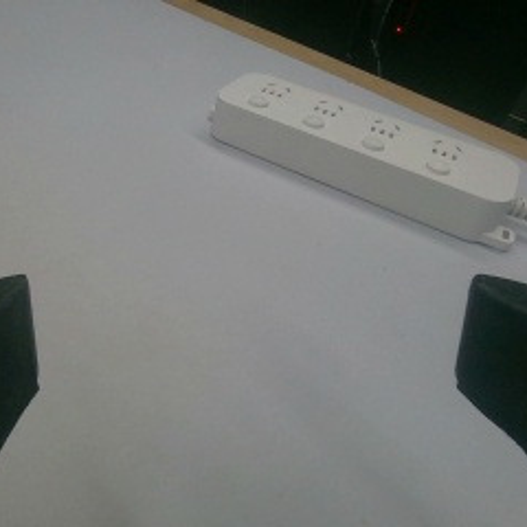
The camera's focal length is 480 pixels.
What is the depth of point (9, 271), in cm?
23.2
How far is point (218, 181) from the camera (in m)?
0.311
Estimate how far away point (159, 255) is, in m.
0.253
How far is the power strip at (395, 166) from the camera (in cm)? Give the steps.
Real size ≈ 19.0 cm
Edges: (217, 106), (510, 205)
Apparent size = √((510 - 217)² + (205 - 106)²) = 309 px
Depth = focal length × real size / apparent size = 480 × 19.0 / 309 = 29.5 cm
